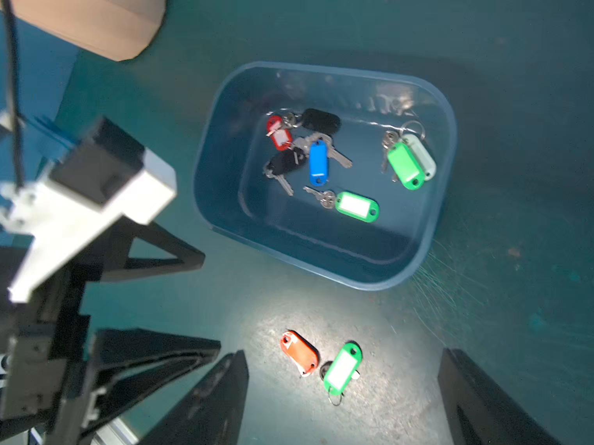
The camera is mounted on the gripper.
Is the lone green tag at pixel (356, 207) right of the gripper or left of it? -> Right
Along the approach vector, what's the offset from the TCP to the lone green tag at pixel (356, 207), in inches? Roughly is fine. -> 8 in
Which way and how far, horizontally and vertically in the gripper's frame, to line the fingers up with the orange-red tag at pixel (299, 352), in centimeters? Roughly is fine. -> Left: 5 cm / down: 15 cm
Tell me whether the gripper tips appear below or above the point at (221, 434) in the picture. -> Above
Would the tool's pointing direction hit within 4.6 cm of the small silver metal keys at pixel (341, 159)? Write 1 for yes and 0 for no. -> 1
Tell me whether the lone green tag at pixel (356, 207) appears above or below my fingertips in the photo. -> Above
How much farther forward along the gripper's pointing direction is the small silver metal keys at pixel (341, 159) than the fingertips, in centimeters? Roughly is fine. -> 23 cm
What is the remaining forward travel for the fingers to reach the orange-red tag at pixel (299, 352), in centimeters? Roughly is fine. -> 14 cm
